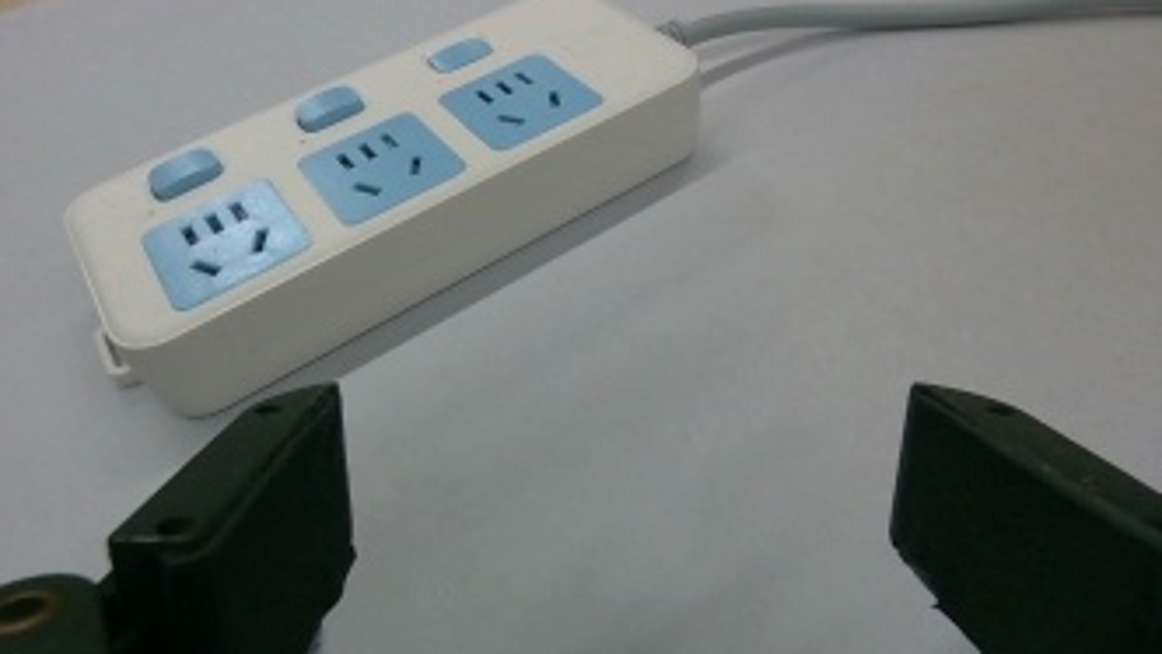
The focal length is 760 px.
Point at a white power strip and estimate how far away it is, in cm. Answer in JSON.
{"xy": [257, 243], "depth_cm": 17.8}
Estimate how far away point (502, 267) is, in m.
0.208
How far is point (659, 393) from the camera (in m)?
0.181
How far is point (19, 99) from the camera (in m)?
0.290
